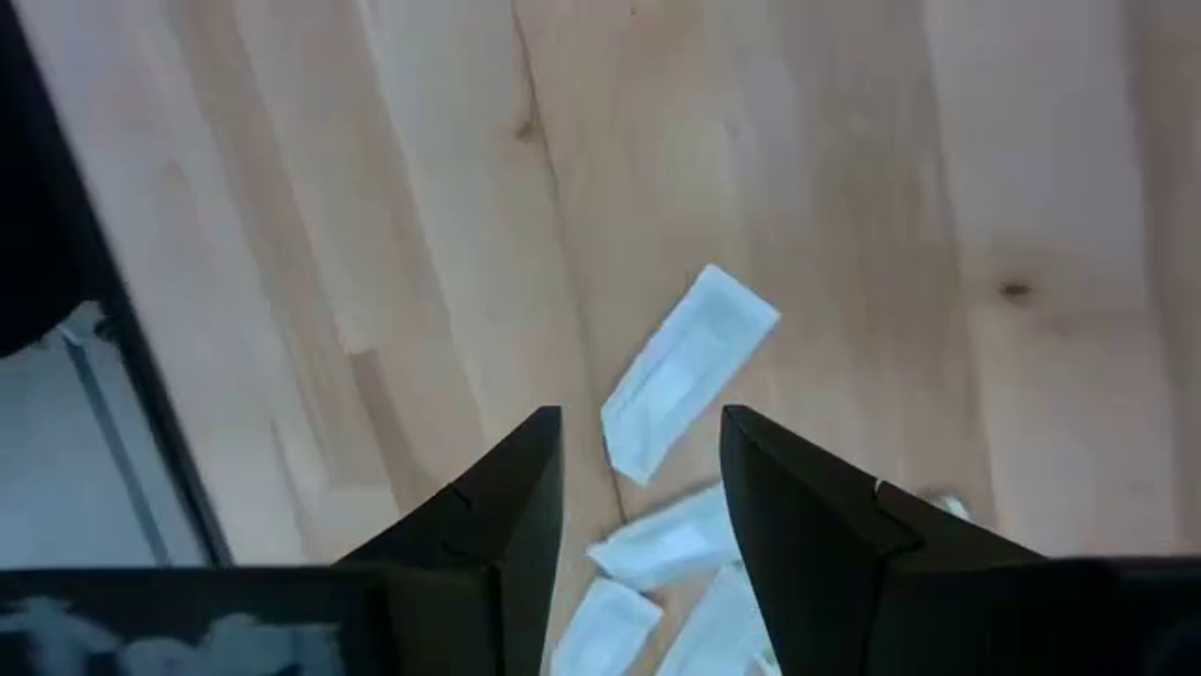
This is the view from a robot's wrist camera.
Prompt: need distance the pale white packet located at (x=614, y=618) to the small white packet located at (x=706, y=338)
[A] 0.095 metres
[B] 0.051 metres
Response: A

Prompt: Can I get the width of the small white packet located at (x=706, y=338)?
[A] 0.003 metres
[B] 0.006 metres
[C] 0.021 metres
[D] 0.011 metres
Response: C

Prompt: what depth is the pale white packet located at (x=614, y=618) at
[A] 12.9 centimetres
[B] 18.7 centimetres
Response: B

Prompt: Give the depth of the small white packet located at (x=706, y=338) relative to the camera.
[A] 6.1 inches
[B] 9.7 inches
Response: A

